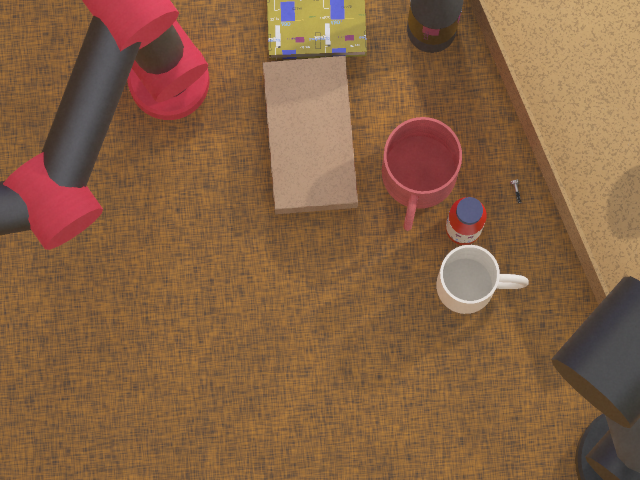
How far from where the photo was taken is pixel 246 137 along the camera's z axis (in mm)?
2860

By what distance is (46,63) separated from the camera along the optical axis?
287.5cm

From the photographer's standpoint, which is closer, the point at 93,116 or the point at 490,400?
the point at 93,116

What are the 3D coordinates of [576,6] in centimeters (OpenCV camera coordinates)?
(31.0, -28.2, 288.4)

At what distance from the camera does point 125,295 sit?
9.281 feet

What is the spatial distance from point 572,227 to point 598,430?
0.238m

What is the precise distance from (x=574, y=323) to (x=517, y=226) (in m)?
0.134

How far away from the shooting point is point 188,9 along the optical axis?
2886mm

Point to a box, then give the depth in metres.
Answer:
(310, 135), 2.825 metres

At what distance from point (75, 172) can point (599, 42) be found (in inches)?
28.77

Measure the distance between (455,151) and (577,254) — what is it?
0.632 feet

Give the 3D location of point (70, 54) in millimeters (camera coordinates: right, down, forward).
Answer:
(-300, -223, 2876)

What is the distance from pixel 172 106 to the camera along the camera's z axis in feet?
9.286

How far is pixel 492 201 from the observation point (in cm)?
284.8

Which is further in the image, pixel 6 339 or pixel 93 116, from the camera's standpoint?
pixel 6 339

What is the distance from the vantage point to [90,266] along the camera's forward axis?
2.834m

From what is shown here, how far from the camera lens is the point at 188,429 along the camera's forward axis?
2.803 m
